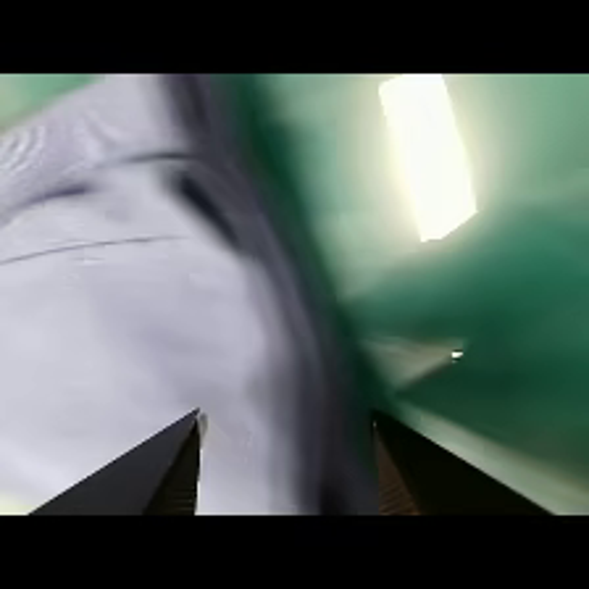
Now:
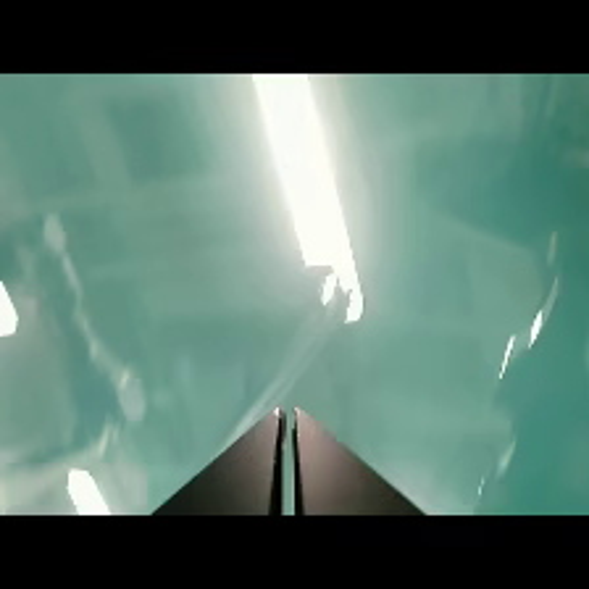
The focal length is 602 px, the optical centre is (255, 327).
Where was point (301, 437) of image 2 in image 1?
on the gripper
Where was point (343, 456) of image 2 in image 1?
on the gripper
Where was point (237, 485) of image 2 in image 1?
on the gripper
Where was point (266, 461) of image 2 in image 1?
on the gripper
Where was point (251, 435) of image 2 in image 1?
on the gripper
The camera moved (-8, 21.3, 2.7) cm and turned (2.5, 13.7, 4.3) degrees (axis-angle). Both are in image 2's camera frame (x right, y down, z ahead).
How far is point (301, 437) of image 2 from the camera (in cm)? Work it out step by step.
Same point in image 1: it moves with the camera, so can't triangulate
Depth ≈ 14.3 cm
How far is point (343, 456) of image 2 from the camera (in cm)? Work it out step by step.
Same point in image 1: it moves with the camera, so can't triangulate
Depth ≈ 13.1 cm
